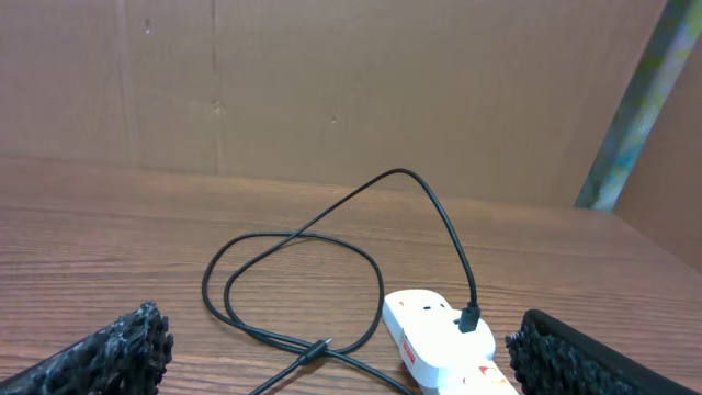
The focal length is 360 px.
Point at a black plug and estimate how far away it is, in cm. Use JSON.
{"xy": [470, 322], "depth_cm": 26.7}
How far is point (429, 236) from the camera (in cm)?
50.2
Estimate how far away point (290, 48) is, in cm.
54.5
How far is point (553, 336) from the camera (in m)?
0.081
